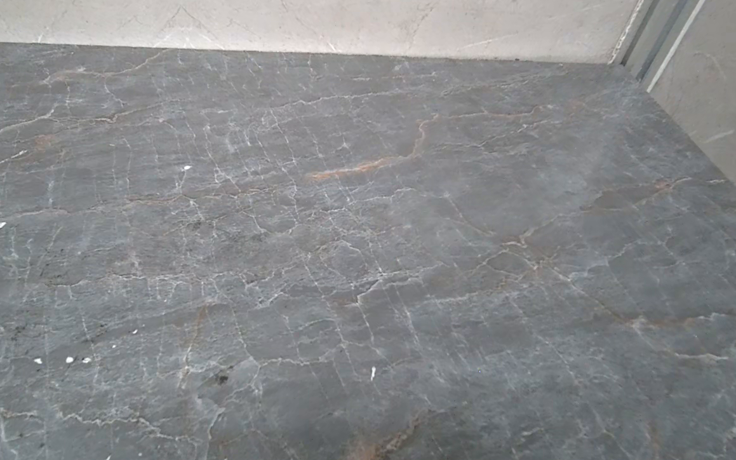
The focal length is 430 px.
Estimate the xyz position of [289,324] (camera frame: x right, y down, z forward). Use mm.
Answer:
(-39, 43, 204)

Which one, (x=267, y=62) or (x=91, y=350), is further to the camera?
(x=267, y=62)

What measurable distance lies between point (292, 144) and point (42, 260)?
16.3 centimetres

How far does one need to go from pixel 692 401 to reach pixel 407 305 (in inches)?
5.23

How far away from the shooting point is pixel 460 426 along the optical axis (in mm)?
180

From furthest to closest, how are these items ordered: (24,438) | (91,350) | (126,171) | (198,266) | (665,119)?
(665,119)
(126,171)
(198,266)
(91,350)
(24,438)

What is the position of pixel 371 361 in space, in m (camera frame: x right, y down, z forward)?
(0.001, 0.057, 0.196)

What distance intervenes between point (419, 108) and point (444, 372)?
219mm

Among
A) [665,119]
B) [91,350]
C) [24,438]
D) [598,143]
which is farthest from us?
[665,119]

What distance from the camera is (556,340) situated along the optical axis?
0.215m

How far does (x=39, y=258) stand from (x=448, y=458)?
22.2 centimetres

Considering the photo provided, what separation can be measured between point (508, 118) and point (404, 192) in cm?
13.1

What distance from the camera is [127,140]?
28.7cm

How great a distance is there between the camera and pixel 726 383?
20.9 cm

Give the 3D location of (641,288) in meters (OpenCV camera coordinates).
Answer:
(0.148, 0.031, 0.243)

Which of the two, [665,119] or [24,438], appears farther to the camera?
[665,119]

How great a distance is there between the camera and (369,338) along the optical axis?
204mm

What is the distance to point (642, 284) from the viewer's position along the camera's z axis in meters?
0.245

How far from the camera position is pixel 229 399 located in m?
0.176

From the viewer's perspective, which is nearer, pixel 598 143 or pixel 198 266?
pixel 198 266

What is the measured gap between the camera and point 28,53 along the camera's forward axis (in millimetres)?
357

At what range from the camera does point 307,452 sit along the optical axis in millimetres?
166

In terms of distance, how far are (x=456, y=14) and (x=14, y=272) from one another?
0.397 m
